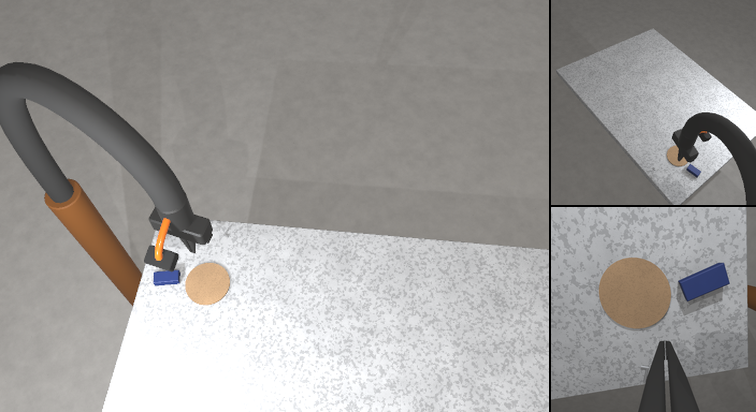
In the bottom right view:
Query: I need the actual distance from the spot at <644, 285> to the hex key at pixel <645, 372>, not the on-screen one. Answer in centimeters. Round it.
Result: 15 cm
Query: Which of these two is further from the camera: the coaster at pixel <634, 293>, the hex key at pixel <645, 372>?
Result: The hex key
Query: Relative to the camera, is the spot at <644, 285> farther off than the spot at <583, 372>? (yes/no)
Result: No
Query: please estimate depth for the spot at <726, 249>
Answer in centimeters. Round it.
Result: 16 cm
